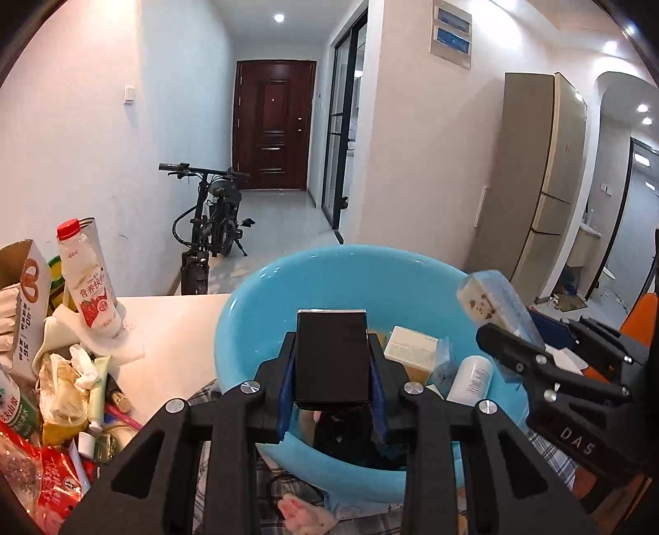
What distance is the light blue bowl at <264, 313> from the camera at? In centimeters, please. 25.0 cm.
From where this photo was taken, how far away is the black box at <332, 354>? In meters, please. 0.099 m.
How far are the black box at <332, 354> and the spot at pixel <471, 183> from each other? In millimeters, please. 1805 mm.
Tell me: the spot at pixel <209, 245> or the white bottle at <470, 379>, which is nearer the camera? The white bottle at <470, 379>.
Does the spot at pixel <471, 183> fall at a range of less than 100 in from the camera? Yes.
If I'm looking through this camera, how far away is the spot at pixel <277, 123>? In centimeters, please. 320.5 cm.
